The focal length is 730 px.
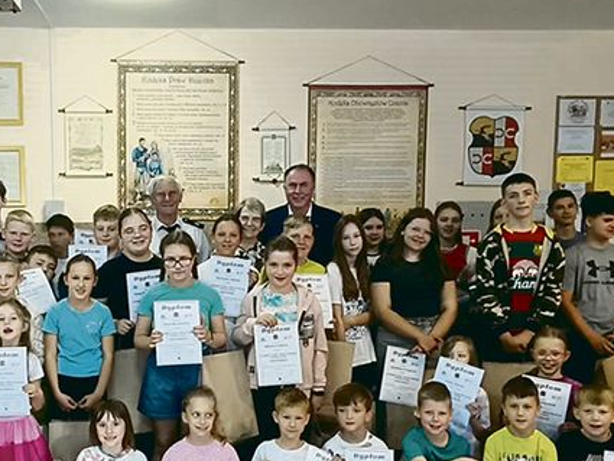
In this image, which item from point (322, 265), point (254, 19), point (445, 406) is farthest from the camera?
point (254, 19)

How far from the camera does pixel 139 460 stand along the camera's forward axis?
2716mm

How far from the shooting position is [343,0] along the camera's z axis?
469 cm

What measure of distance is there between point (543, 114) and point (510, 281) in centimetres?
234

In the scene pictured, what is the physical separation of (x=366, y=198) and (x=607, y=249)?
5.96ft

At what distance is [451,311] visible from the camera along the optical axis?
148 inches

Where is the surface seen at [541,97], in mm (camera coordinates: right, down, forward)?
(1608, -934, 5731)

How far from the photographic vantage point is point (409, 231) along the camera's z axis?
12.2ft

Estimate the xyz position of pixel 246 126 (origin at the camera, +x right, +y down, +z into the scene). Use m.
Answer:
(-0.46, -0.74, 5.28)

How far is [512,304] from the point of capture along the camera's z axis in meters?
3.76

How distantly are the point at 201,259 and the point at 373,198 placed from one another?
174 cm

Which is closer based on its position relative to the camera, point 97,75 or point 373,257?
point 373,257

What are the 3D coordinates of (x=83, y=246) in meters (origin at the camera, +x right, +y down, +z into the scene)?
(-1.16, 0.08, 3.63)

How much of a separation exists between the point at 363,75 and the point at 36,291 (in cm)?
312

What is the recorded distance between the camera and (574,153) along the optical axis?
5.76 m

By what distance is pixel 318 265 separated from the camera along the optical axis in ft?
11.7

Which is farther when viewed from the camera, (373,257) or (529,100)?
(529,100)

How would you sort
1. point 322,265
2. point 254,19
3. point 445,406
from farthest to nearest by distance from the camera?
point 254,19, point 322,265, point 445,406

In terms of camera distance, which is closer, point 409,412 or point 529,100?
point 409,412

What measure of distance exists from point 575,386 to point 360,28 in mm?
3021

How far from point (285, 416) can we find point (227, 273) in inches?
29.2

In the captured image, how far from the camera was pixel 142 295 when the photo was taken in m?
3.18

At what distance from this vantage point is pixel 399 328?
3.62 m
